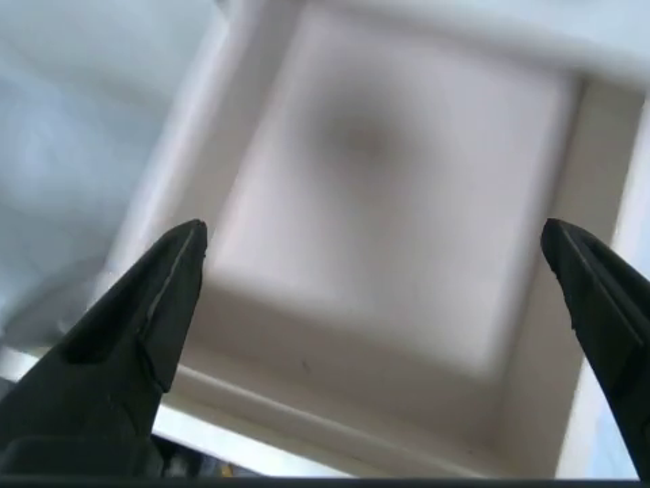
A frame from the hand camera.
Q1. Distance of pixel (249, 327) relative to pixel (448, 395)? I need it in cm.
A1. 21.3 cm.

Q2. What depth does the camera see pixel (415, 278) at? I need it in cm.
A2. 45.9 cm.

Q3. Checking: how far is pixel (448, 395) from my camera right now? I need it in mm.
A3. 440 mm.

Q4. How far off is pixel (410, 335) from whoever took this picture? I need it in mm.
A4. 451 mm.

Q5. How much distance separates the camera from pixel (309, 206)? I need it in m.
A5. 0.478 m.

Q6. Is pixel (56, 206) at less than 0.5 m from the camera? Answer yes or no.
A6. No.

